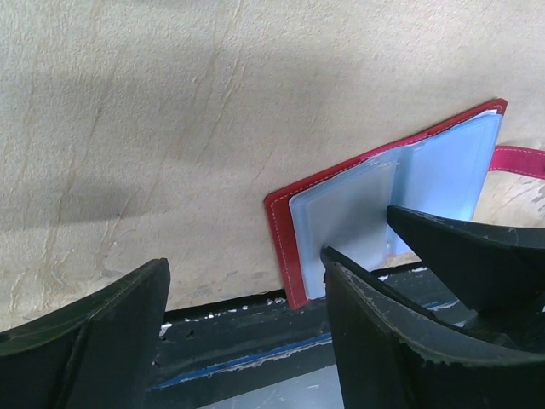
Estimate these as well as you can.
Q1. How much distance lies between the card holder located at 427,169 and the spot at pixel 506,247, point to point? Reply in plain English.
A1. Estimated: 2.8 inches.

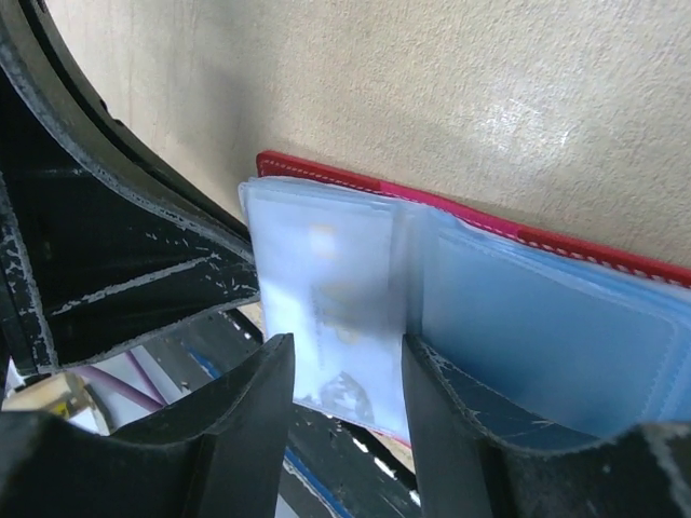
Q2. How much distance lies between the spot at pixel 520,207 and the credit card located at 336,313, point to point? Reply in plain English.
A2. Estimated: 2.8 inches.

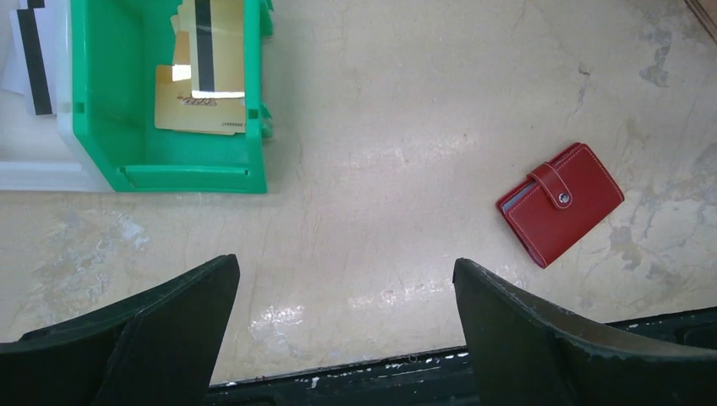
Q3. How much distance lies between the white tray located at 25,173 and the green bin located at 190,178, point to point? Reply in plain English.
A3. Estimated: 4.8 inches.

